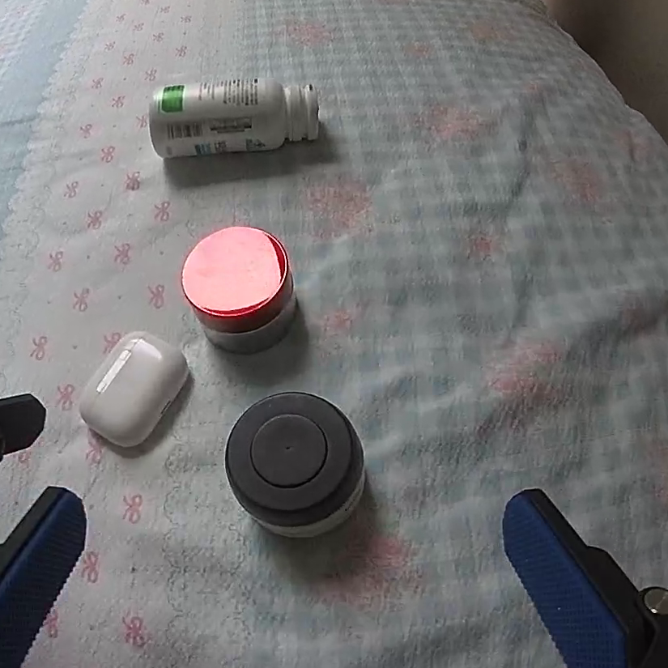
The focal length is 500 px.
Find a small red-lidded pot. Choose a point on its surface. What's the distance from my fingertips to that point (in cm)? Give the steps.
Where the fingertips would meet: at (293, 490), depth ≈ 12.9 cm
Small red-lidded pot: at (238, 283), depth ≈ 23.1 cm
Forward = object depth - fingertip depth = 23.1 - 12.9 = 10.2 cm
Right of the fingertips ≈ -2.5 cm
Down from the fingertips ≈ -6.9 cm
Distance = √(forward² + right² + down²) = √(10.2² + (-2.5)² + (-6.9)²) = 12.6 cm
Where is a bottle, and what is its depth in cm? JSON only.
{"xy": [210, 115], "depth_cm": 27.6}
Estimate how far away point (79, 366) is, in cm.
26.0
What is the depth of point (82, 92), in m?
0.354
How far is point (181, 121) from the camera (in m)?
0.277
